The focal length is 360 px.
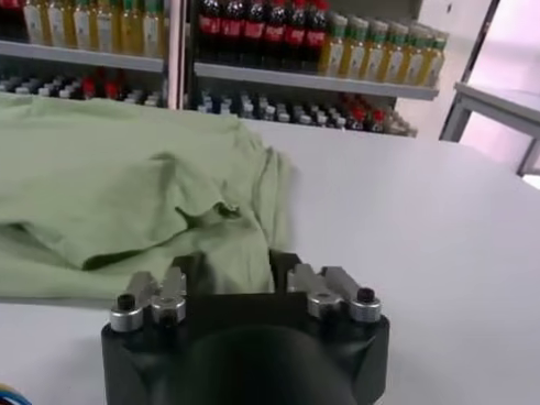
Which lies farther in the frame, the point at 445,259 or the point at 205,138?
the point at 205,138

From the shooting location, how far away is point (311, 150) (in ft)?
1.424

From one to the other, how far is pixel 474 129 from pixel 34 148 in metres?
2.452

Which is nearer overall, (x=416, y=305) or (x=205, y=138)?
(x=416, y=305)

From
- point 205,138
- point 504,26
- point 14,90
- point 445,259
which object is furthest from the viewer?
point 504,26

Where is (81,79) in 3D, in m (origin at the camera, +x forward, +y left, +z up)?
(1.239, 0.667, 0.434)

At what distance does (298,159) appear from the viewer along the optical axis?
40.4 centimetres

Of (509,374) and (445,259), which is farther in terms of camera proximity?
(445,259)

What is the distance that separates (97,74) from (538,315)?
145.2 cm

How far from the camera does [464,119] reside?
1269 millimetres

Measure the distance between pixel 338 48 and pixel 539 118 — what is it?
2.131 feet

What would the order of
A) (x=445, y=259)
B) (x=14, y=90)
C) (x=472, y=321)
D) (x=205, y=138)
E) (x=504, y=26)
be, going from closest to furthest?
(x=472, y=321), (x=445, y=259), (x=205, y=138), (x=14, y=90), (x=504, y=26)

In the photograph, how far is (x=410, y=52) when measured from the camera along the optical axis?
1340mm

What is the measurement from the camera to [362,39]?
1.291 meters

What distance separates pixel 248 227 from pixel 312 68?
1194mm

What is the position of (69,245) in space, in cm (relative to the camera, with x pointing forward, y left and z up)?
(21.3, 12.3, -2.7)

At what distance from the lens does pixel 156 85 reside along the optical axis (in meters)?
1.413

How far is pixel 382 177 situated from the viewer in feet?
1.300

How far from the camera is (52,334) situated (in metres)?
0.176

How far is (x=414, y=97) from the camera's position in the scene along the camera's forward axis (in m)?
1.392

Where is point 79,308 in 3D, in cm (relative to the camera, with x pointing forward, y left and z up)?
(19.4, 10.7, -5.9)

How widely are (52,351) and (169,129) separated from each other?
0.977 ft

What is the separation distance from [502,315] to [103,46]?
1.298 m
